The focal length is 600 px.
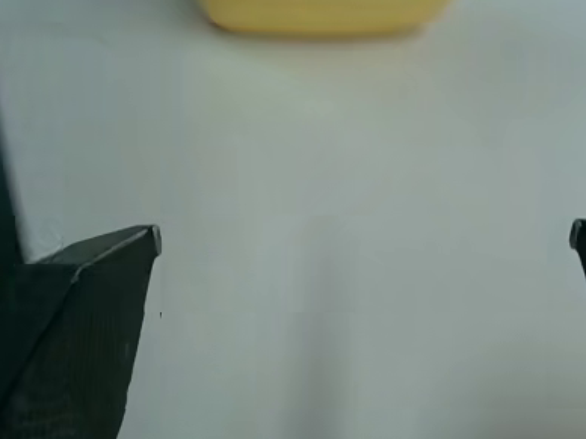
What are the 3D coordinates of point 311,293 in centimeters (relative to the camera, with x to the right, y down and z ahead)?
(0.7, 2.5, 20.7)

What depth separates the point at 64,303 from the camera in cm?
6.9

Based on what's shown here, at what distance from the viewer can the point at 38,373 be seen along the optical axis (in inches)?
2.50

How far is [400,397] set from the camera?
0.619 feet

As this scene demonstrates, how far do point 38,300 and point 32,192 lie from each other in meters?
0.16

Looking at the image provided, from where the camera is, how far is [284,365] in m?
0.19

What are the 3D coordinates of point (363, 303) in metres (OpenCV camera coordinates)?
(0.024, 0.029, 0.206)

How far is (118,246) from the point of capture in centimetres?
8.9

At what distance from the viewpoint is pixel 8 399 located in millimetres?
59

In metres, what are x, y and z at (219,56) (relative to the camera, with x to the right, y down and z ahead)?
(-0.033, -0.074, 0.269)

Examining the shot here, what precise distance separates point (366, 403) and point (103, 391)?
12.2 cm

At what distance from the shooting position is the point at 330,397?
0.614 ft

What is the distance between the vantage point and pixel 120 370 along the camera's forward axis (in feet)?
0.28

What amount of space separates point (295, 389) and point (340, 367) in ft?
0.05

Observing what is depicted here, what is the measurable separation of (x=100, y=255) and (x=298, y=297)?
12.8cm

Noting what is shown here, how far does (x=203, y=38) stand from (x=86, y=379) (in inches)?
8.90

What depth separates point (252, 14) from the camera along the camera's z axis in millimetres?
258
